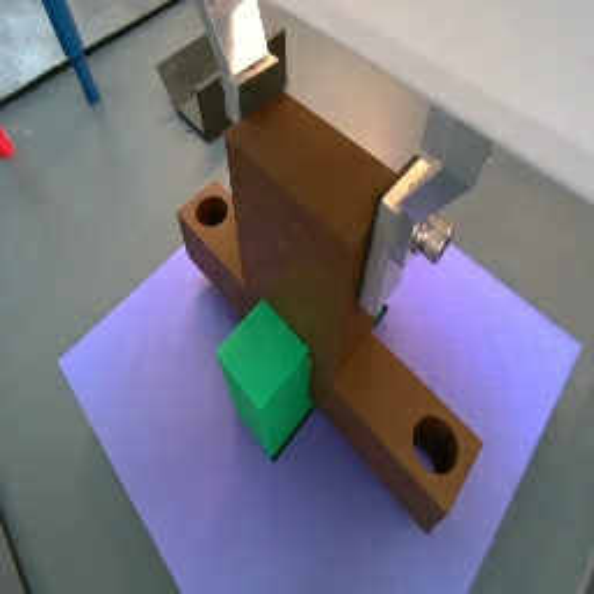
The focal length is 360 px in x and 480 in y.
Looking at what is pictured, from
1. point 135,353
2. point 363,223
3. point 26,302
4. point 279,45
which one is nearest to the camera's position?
point 363,223

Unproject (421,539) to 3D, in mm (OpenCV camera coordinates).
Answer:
(65, 89, 178)

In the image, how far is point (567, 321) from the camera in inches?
11.29

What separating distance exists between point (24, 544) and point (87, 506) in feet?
0.13

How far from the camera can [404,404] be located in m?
0.17

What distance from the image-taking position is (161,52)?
18.92 inches

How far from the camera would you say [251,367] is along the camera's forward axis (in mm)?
162

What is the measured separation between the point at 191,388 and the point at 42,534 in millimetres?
128

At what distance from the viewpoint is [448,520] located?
0.18m

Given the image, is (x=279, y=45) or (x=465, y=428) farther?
(x=279, y=45)

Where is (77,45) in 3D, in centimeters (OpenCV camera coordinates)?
(-23.4, -21.1, 39.7)

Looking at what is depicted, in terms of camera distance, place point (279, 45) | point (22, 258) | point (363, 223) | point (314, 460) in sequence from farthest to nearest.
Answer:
1. point (279, 45)
2. point (22, 258)
3. point (314, 460)
4. point (363, 223)

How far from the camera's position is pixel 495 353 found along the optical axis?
219mm

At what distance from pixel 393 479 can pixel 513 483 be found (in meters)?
0.07

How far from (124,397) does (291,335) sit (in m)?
0.12

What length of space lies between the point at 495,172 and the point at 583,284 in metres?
0.11

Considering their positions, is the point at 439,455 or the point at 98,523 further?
the point at 98,523

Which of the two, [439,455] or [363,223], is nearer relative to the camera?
[363,223]

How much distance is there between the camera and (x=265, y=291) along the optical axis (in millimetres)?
181

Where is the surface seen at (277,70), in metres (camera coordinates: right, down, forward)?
(-0.005, -0.070, 0.147)

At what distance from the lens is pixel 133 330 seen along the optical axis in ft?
0.77

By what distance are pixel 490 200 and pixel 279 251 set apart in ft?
0.92

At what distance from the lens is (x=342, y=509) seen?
0.19m
